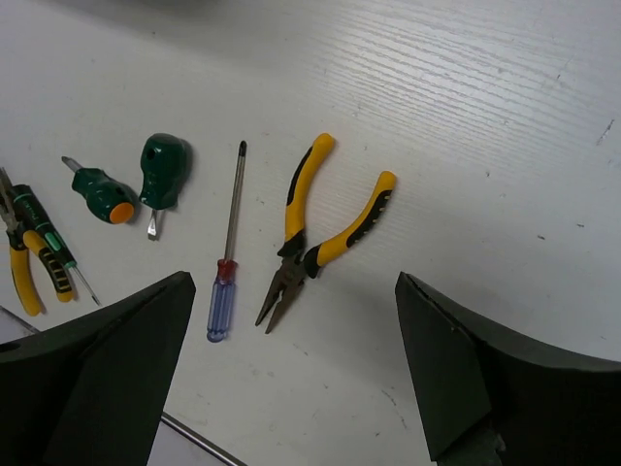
Operator: To end up at the pliers at (298, 266), should the stubby green-handled screwdriver at (109, 198) be nudged left or right? Format: JSON
Robot: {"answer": "right"}
Operator: Robot gripper question: is the blue-handled screwdriver at (223, 291) within 30 centimeters of the fingertips in a straight line? Format: JSON
Robot: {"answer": true}
Operator: Against the blue-handled screwdriver at (223, 291), is the stubby green-handled screwdriver at (109, 198) down or up in the picture? Format: JSON
Robot: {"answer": "up"}
